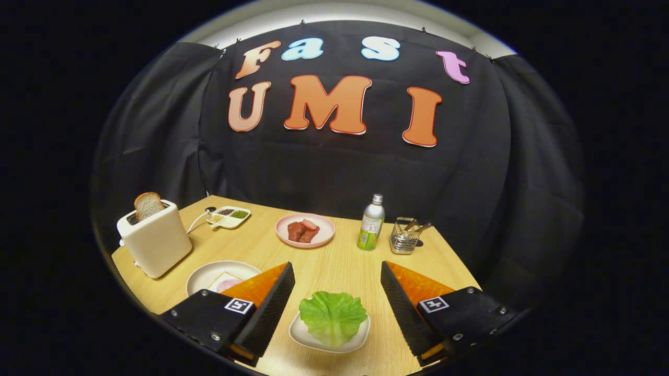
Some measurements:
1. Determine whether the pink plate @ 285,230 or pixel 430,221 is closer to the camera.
That's the pink plate @ 285,230.
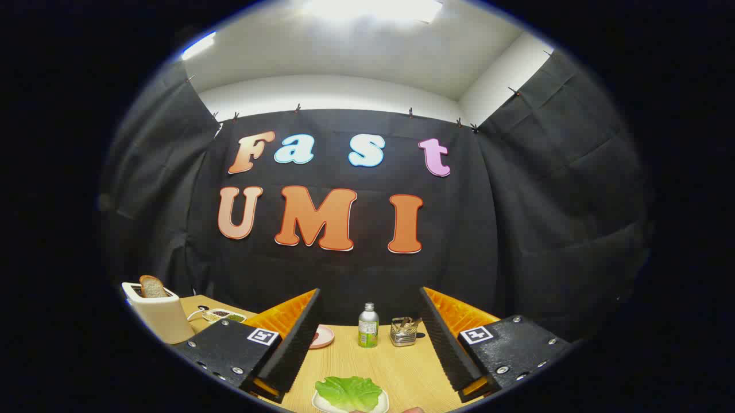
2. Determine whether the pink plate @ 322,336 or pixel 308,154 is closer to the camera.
That's the pink plate @ 322,336.
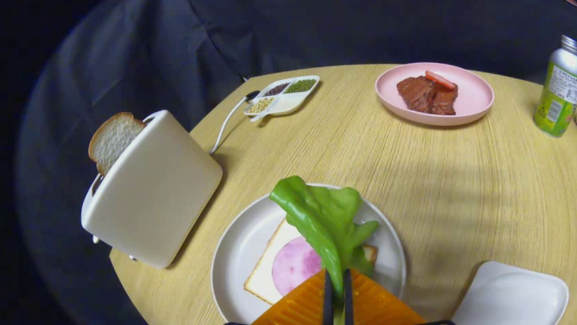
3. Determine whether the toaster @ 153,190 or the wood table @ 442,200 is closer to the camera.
That's the wood table.
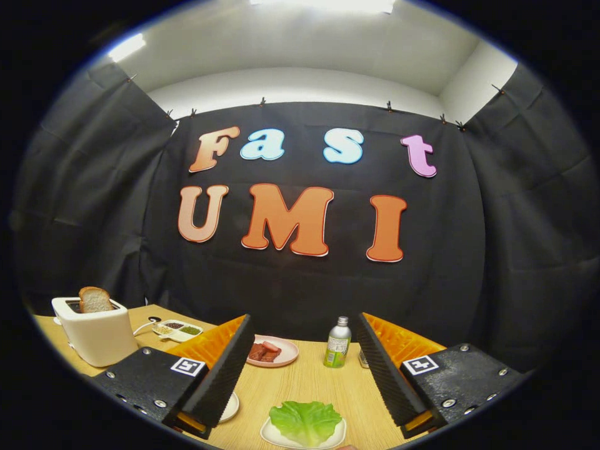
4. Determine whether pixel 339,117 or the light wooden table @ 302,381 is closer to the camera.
That's the light wooden table @ 302,381.
